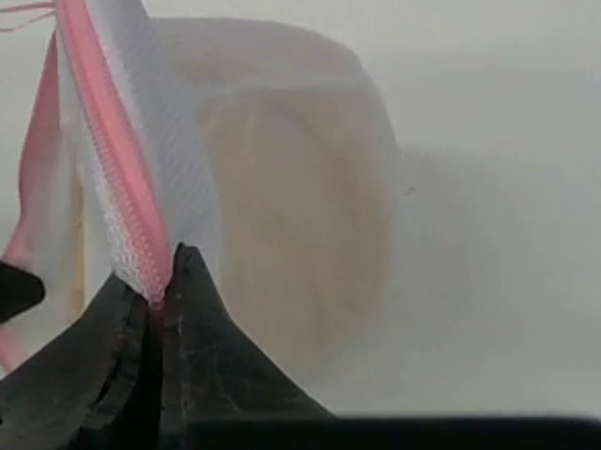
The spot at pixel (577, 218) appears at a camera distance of 45.4 cm.
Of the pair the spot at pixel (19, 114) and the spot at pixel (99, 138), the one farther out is the spot at pixel (19, 114).
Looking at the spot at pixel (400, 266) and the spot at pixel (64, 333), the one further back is the spot at pixel (400, 266).
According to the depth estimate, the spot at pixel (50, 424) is 7.2 cm from the camera.
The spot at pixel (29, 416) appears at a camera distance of 7.4 cm.
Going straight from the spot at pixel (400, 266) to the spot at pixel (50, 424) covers 40.1 cm.
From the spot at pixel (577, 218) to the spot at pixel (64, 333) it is 39.5 cm.
